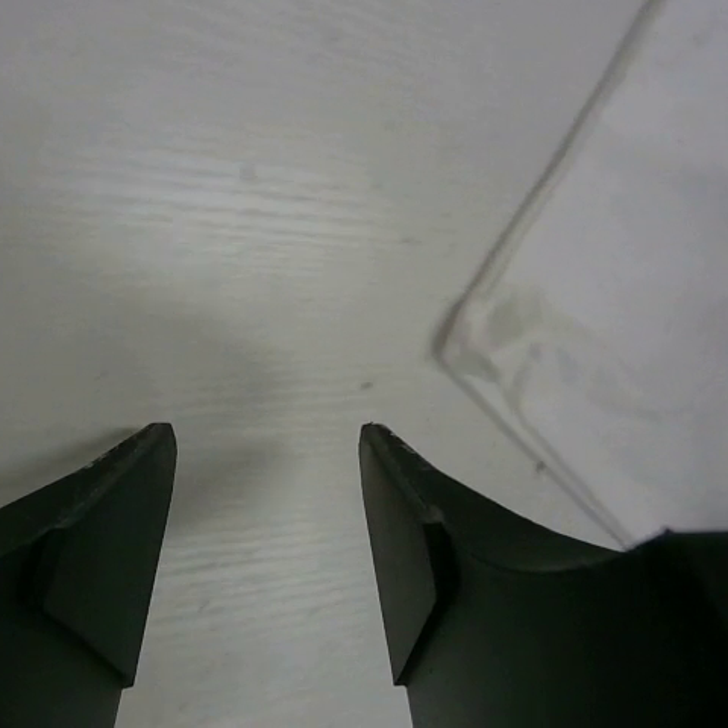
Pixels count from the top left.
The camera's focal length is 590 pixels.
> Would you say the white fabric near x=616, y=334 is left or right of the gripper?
Right
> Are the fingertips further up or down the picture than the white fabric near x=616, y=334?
Down
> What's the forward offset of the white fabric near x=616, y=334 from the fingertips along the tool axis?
~8.5 centimeters
